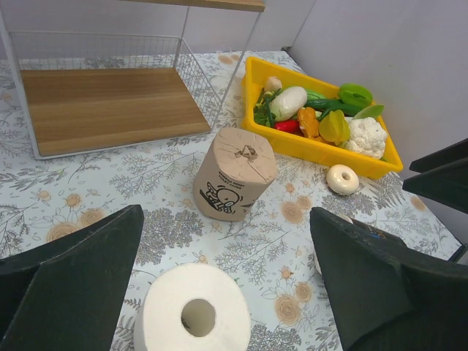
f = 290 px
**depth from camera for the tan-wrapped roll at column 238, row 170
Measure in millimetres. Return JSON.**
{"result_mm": 392}

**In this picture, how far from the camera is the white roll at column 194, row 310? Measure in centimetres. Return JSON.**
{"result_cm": 28.9}

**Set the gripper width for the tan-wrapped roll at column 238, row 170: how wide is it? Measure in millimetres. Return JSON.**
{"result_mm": 98}

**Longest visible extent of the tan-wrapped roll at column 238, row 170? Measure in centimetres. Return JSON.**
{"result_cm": 14.4}

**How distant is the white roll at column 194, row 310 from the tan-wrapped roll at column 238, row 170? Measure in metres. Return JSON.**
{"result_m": 0.184}

